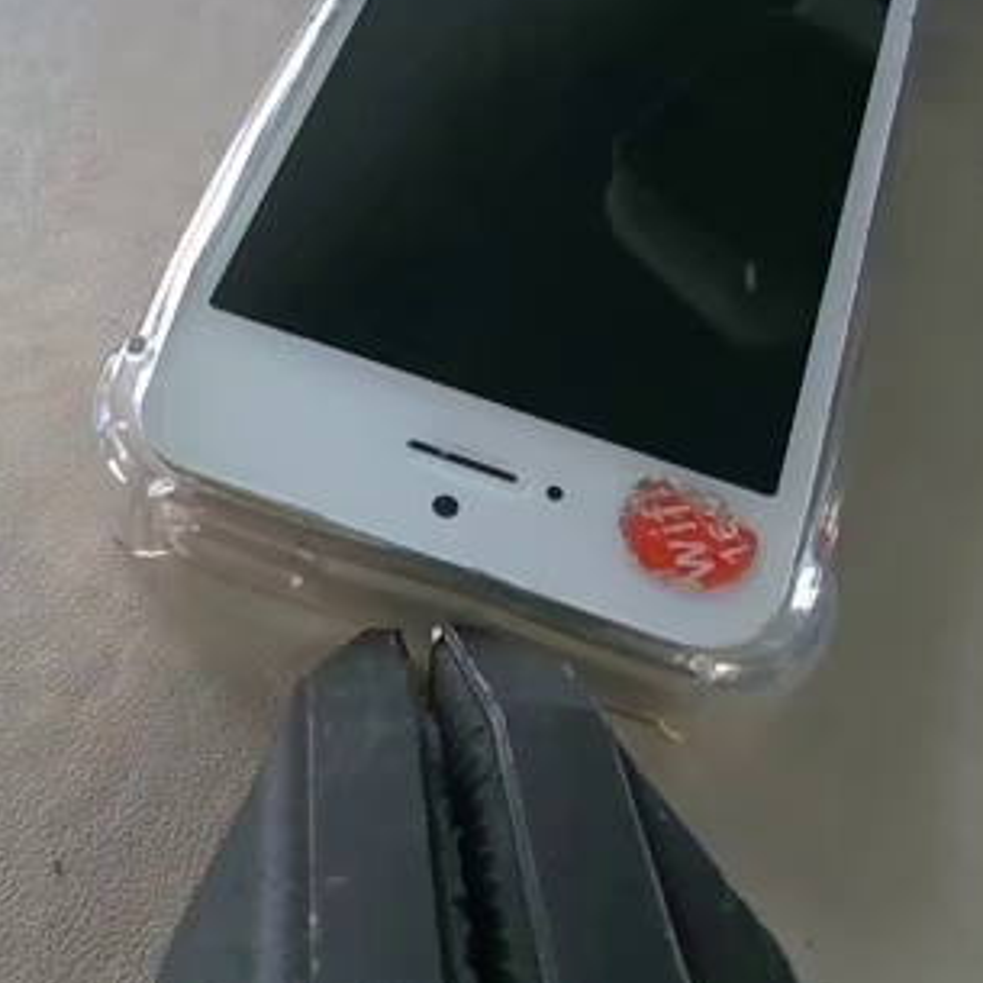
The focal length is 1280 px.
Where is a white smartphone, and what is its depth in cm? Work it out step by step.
Position in the image: (507, 317)
Edges: (250, 125), (861, 242)
Span in pixels = sqrt((861 - 250)^2 + (242 - 125)^2) = 622 px
Actual span ≈ 5.9 cm
Distance = focal length * actual span / span in pixels = 1280 * 5.9 / 622 = 12.1 cm
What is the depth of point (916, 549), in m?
0.119
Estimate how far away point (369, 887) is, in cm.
6.7
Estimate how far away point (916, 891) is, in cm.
10.2
